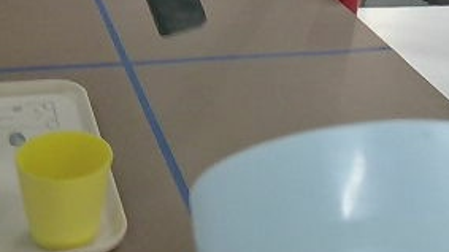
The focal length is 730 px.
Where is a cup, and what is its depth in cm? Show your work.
Position in the image: (62, 167)
Edges: (64, 132), (64, 248)
Apparent size = 248 - 132 = 116 px
True size ~ 9.9 cm
Distance = focal length * true size / apparent size = 730 * 9.9 / 116 = 62.3 cm
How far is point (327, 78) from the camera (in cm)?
100.4
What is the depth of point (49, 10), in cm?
106.4
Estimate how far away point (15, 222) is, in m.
0.654
